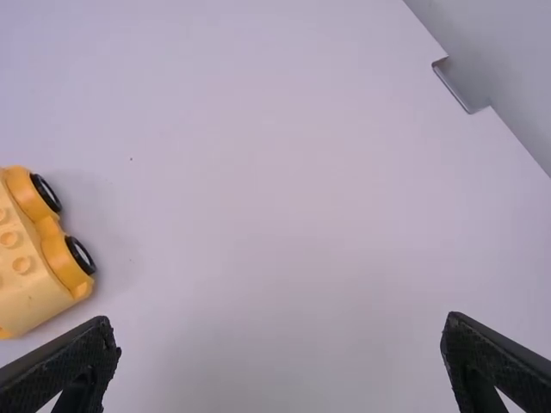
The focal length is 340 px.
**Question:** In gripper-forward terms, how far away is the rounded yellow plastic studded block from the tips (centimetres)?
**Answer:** Approx. 7.5 centimetres.

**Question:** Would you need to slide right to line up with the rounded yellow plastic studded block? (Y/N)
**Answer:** N.

